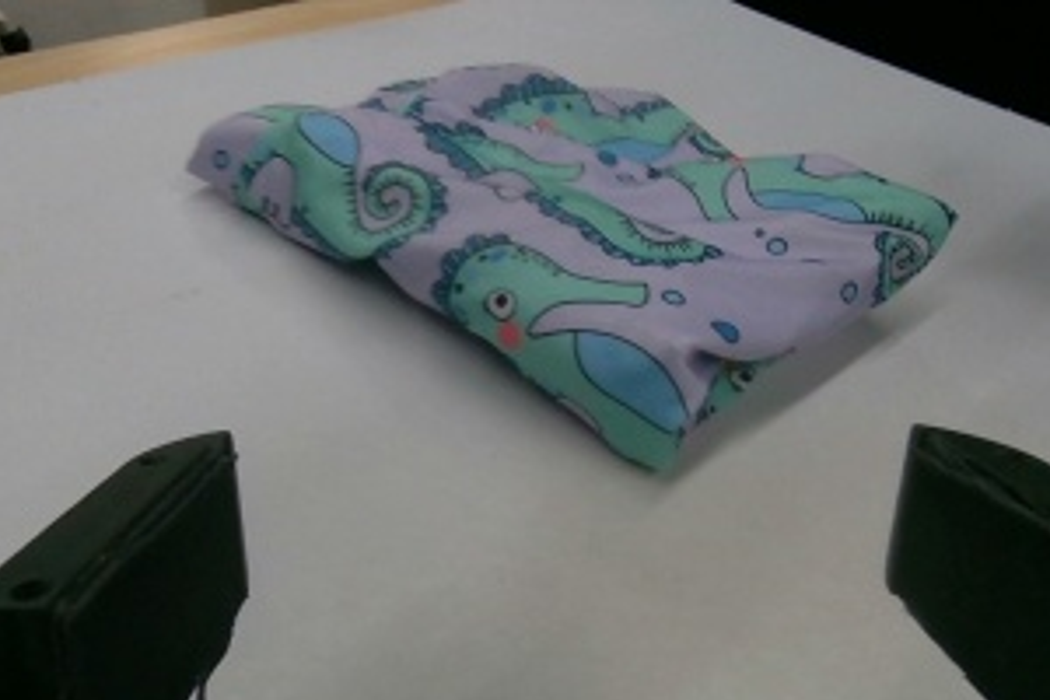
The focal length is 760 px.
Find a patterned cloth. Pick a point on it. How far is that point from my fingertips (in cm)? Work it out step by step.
Where the fingertips would meet: pixel (548, 470), depth ≈ 11.4 cm
Patterned cloth: pixel (645, 257), depth ≈ 22.1 cm
Ahead = object depth - fingertip depth = 22.1 - 11.4 = 10.7 cm
Right of the fingertips ≈ 3.7 cm
Down from the fingertips ≈ -5.5 cm
Straight-line distance = √(ahead² + right² + down²) = √(10.7² + 3.7² + (-5.5)²) = 12.6 cm
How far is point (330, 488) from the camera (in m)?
0.203
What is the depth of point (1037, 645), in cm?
7.3
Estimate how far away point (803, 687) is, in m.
0.175
